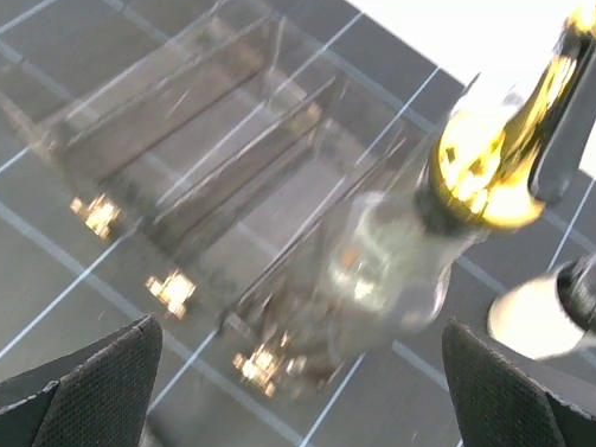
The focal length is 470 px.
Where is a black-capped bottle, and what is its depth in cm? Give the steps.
Position in the image: (593, 301)
Edges: (565, 264), (595, 345)
Apparent span = √((595 - 565)² + (345 - 264)²) = 86 px
Actual span ≈ 6.1 cm
Distance = focal length · actual span / apparent span = 470 · 6.1 / 86 = 33.3 cm
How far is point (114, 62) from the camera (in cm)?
41.9
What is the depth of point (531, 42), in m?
0.46
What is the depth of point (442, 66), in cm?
50.8
